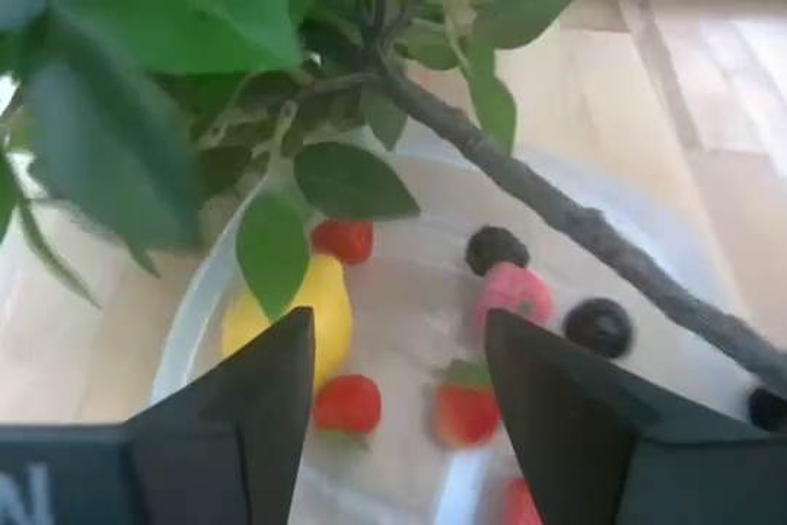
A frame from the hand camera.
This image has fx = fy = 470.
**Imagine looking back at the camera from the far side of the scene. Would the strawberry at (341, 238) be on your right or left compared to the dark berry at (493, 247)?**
Right.

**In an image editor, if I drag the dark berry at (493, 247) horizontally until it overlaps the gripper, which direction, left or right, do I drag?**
Left.

